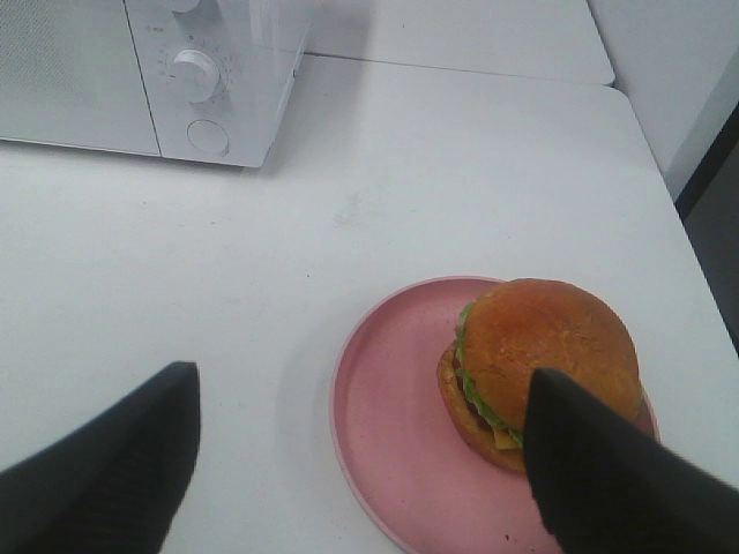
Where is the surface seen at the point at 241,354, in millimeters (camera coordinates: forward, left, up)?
(410, 91, -71)

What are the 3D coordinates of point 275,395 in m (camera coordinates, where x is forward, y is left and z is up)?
(0.390, 0.064, -0.095)

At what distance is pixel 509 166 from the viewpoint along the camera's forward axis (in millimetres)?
574

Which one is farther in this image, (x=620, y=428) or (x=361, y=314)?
(x=361, y=314)

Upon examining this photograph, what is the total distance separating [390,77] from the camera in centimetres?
67.2

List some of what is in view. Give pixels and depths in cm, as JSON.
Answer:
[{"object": "pink plate", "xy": [394, 405], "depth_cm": 38.1}, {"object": "burger", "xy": [543, 346], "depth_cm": 31.3}]

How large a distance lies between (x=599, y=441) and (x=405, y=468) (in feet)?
0.921

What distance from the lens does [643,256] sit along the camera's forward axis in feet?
1.642

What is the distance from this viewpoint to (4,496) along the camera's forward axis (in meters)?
0.068

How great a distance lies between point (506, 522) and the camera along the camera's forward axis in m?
0.336

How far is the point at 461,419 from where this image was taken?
0.356 metres

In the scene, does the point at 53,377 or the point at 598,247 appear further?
the point at 598,247

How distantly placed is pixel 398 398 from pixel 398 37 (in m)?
0.515

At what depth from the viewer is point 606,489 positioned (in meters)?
0.091

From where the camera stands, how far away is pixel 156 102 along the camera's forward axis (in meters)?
0.485

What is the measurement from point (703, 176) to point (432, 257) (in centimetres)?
32.9

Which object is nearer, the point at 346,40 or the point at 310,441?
the point at 310,441

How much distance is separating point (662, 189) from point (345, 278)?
12.99 inches
